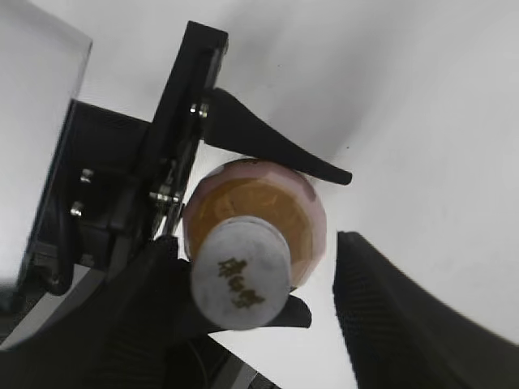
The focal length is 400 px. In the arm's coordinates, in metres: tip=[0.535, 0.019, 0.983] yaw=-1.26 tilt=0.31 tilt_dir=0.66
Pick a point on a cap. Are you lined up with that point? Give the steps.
Cap: at (241, 275)
Where the gripper would land: (257, 263)
Gap right in the image ≈ -0.004 m
Gap up in the image ≈ 0.002 m
Image right, in the arm's axes = (cos(yaw), sin(yaw)) = (cos(-1.26), sin(-1.26)) = (0.306, -0.952)
Image up, in the arm's axes = (-sin(yaw), cos(yaw)) = (0.952, 0.306)
Move = gap right · image right + gap up · image up = -0.004 · (0.306, -0.952) + 0.002 · (0.952, 0.306) = (0.001, 0.004) m
New position = tip + move = (0.535, 0.019) + (0.001, 0.004) = (0.536, 0.023) m
Distance to move = √(0.001² + 0.004²) = 0.004 m
Lined up (within 0.02 m)? 0.004 < 0.02, so yes
